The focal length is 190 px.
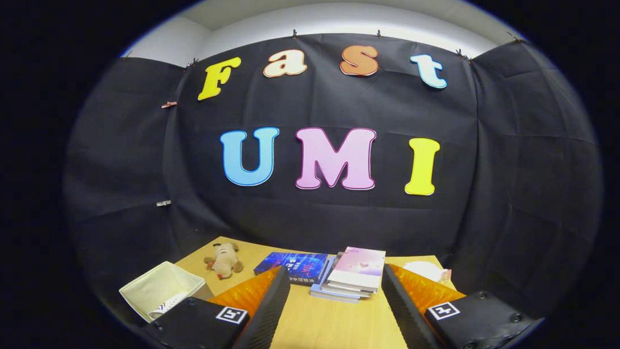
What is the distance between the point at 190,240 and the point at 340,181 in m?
1.07

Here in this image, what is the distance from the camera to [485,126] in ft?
1.89

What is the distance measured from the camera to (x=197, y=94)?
1.00 meters

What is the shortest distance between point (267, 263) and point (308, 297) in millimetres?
230

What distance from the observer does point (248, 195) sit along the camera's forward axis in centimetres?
94.0

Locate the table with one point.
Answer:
[331, 340]

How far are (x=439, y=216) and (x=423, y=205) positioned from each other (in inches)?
4.35

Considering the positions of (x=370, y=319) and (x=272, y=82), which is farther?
(x=272, y=82)

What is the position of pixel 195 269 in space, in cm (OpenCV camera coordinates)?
(-53.0, 44.8, 61.0)

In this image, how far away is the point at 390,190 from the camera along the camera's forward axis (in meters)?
0.76

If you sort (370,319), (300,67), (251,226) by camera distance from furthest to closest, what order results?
(251,226) → (300,67) → (370,319)

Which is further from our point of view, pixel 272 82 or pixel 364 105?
pixel 272 82

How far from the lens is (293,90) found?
83.6 centimetres

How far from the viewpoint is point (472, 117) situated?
0.62 meters

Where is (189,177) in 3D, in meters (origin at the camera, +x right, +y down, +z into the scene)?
(-0.796, -0.006, 1.049)

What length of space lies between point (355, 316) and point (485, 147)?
3.174 feet

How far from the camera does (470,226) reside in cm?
63.8

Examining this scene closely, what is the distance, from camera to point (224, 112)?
945 millimetres
